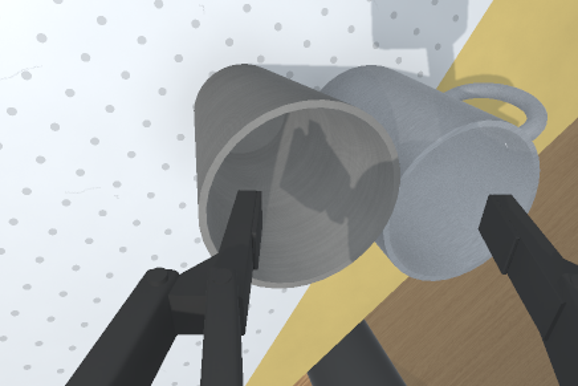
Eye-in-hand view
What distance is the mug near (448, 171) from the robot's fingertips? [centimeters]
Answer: Estimated at 16.3 centimeters.
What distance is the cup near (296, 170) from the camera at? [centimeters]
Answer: Somewhere near 25.1 centimeters.
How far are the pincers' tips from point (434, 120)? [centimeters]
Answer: 8.3 centimeters away.
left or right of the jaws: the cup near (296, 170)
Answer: Pretty sure it's left.
